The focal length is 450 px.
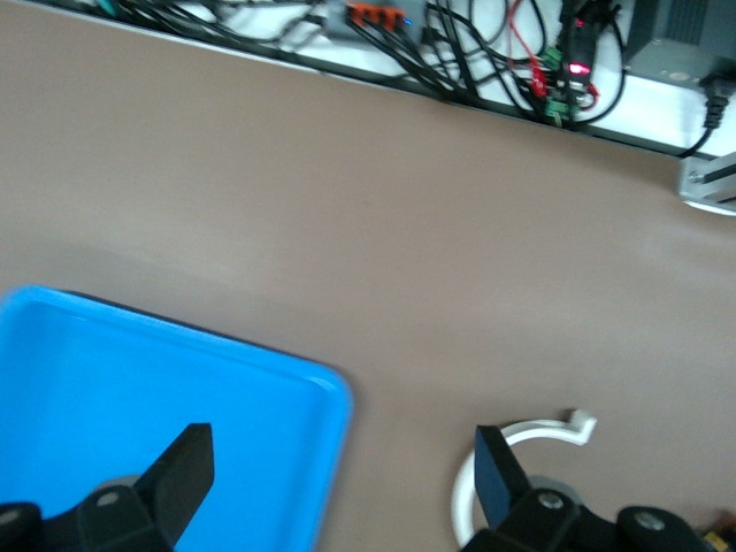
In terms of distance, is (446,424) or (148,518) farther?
(446,424)

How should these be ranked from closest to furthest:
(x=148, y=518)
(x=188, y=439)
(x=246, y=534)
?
(x=148, y=518) → (x=188, y=439) → (x=246, y=534)

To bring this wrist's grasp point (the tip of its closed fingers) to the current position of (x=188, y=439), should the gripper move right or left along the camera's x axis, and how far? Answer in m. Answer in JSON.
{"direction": "left", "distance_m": 0.046}

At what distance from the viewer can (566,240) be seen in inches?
17.06

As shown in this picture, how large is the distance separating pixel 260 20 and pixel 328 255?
9.72 inches

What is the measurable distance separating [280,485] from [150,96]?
15.70 inches

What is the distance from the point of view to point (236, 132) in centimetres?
43.5

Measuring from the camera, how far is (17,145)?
43.2 cm

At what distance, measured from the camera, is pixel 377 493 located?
0.421m

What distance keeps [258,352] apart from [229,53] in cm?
29.5

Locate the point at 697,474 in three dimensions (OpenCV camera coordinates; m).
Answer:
(0.313, 0.186, 0.424)

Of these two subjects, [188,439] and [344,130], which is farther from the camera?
[344,130]

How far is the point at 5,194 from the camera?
16.93 inches

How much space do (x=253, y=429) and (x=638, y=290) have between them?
395 mm

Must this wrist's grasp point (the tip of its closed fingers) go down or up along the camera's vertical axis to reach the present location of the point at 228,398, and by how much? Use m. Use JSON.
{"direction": "down", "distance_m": 0.049}

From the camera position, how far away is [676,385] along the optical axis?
428 millimetres

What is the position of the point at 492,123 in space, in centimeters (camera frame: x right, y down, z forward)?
(11.9, -15.5, 43.8)

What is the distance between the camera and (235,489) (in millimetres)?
419

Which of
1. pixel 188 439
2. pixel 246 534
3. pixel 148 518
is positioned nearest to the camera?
pixel 148 518

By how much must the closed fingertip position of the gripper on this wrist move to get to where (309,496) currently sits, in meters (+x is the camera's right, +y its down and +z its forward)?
(-0.045, 0.132, 0.235)

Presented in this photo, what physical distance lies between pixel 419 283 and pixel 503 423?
156 millimetres

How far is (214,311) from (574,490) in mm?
385

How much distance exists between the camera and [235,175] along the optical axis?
0.433 meters

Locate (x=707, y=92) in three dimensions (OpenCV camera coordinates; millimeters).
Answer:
(323, -181, 425)

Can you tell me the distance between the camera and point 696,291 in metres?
0.432

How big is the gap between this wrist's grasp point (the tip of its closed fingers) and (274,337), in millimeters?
275
